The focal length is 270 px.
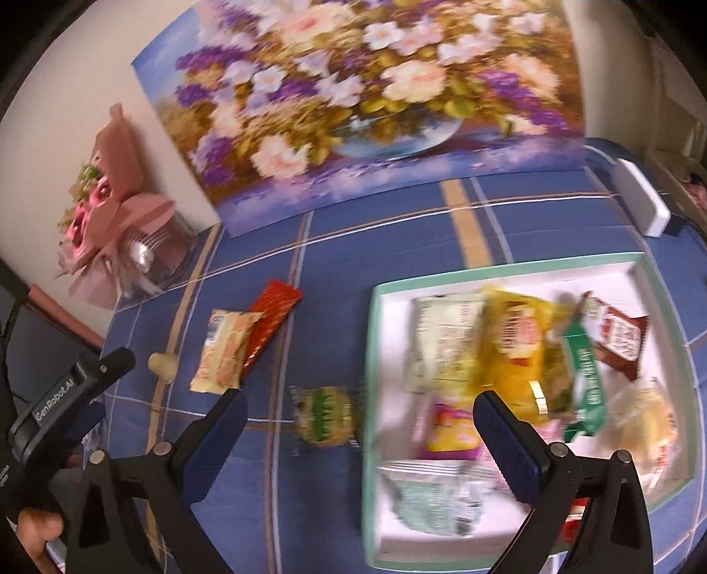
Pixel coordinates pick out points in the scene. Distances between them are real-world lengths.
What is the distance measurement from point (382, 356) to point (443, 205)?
20.1 centimetres

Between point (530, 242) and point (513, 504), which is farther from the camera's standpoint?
point (530, 242)

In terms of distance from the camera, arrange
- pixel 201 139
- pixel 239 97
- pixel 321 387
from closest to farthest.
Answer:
pixel 321 387 < pixel 239 97 < pixel 201 139

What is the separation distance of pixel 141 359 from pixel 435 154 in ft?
1.913

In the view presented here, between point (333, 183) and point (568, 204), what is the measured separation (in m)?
0.318

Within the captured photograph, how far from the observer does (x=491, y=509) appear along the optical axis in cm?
14.2

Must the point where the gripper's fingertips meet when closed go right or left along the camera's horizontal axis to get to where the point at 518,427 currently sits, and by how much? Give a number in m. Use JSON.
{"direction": "right", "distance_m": 0.052}

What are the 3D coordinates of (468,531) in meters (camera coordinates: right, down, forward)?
(0.065, 0.131, 0.111)

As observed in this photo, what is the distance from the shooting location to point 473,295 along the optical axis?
21.5 cm

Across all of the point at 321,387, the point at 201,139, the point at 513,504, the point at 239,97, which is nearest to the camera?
the point at 513,504

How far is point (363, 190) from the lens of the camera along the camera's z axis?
0.354 m

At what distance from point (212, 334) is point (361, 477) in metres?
0.204

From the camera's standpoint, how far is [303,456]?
0.213 m

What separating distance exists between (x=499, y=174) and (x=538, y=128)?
0.311 feet

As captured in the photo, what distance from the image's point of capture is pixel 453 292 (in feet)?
0.752

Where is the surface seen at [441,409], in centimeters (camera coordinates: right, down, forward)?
(5.7, 6.7, 17.2)

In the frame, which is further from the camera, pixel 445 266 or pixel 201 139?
pixel 201 139

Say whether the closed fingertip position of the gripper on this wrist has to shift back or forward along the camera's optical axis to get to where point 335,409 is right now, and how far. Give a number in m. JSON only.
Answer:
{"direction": "forward", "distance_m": 0.077}

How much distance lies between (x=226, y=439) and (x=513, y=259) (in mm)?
275

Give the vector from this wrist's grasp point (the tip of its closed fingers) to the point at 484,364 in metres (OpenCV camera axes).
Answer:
(0.084, 0.000, 0.037)

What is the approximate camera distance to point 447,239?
27.6 centimetres

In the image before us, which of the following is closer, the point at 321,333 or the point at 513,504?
the point at 513,504

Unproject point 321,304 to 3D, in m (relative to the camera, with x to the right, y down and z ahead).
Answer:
(-0.039, -0.007, 0.289)

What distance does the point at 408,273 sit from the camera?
0.891 feet

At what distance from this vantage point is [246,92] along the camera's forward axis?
242 millimetres

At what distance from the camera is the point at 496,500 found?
5.67 inches

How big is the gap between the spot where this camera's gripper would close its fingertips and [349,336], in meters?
0.130
